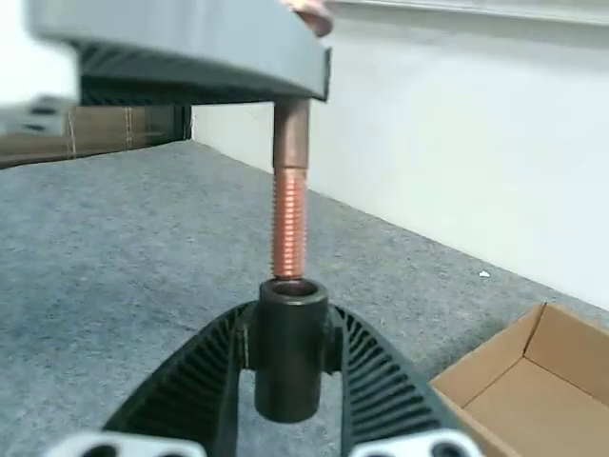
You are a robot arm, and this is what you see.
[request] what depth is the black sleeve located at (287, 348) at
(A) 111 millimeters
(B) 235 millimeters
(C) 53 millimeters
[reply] (A)
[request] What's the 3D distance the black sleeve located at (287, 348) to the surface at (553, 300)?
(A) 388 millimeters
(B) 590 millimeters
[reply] (A)
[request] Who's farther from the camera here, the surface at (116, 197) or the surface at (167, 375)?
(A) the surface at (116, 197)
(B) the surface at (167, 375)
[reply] (A)
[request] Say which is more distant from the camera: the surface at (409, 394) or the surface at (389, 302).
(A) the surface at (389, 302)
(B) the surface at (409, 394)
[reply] (A)
